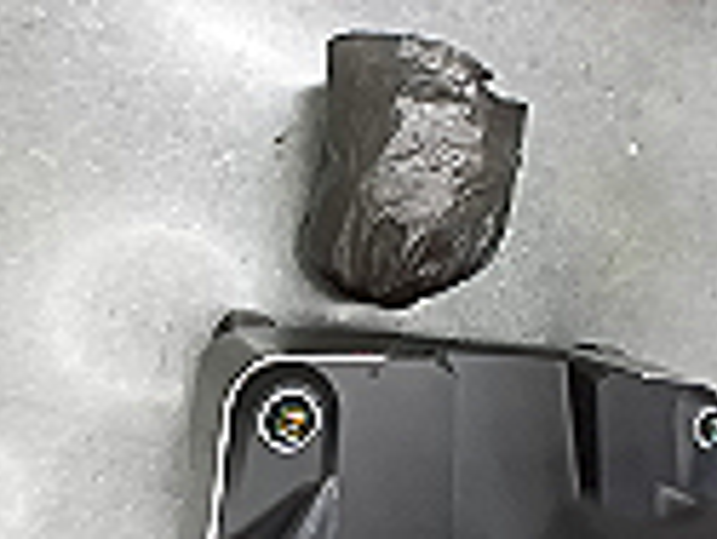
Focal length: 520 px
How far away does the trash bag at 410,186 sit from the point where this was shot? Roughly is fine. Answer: I'd estimate 62 centimetres.
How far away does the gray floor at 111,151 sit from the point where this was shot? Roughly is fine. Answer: I'd estimate 72 centimetres.
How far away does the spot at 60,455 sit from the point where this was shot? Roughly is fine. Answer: I'd estimate 71 centimetres.
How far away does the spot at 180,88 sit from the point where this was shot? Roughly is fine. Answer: I'd estimate 74 centimetres.
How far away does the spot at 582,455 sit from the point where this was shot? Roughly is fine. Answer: I'd estimate 61 centimetres.
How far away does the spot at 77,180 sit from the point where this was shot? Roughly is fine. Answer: I'd estimate 71 centimetres.
